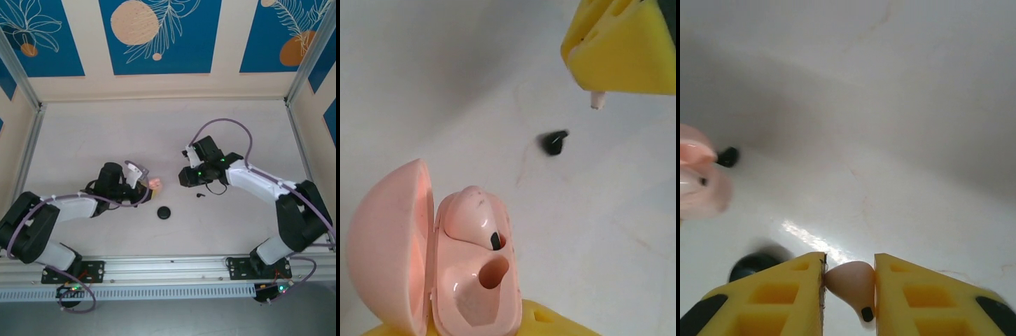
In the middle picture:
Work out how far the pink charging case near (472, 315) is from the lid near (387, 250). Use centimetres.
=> 2.5 centimetres
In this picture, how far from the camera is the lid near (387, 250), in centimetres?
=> 6.5 centimetres
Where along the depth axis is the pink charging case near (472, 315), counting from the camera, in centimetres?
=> 7.4 centimetres
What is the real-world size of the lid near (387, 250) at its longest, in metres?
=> 0.034 metres
